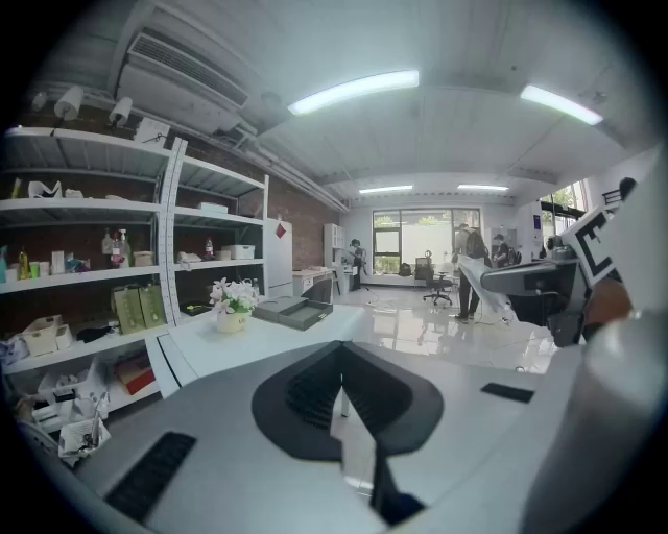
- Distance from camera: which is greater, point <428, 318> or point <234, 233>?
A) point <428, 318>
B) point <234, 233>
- A)
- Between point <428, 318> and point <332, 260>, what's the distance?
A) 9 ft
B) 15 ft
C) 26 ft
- A)
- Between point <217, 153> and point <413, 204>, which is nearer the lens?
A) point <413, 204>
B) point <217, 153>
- B)
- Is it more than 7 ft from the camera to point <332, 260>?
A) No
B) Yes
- B)
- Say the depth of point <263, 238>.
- 5 ft
